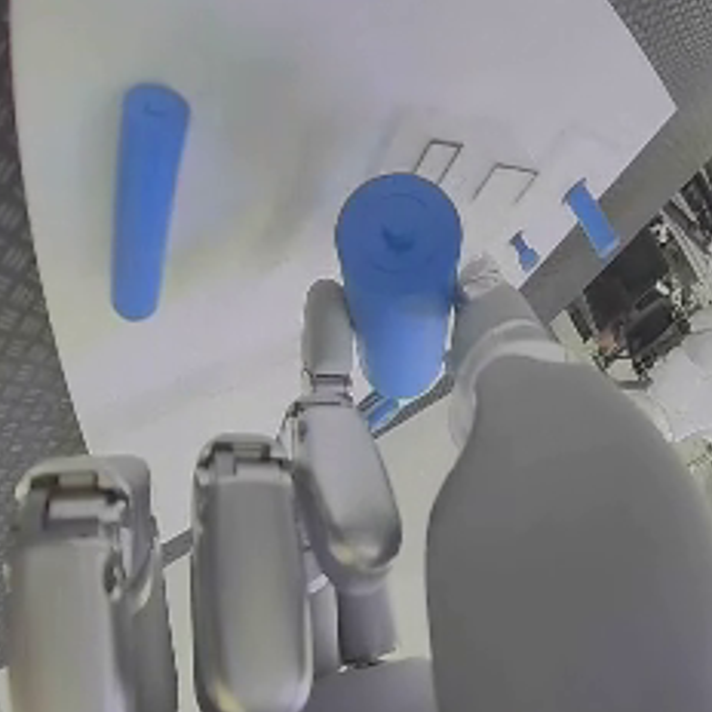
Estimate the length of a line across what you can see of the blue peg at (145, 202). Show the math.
Real size: about 5.0 cm
Opposite edges: (134, 321), (158, 82)
Size in the image = sqrt((158 - 134)^2 + (321 - 82)^2) = 240 px
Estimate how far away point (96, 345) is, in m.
0.114
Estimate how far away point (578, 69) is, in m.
0.155
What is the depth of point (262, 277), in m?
0.146
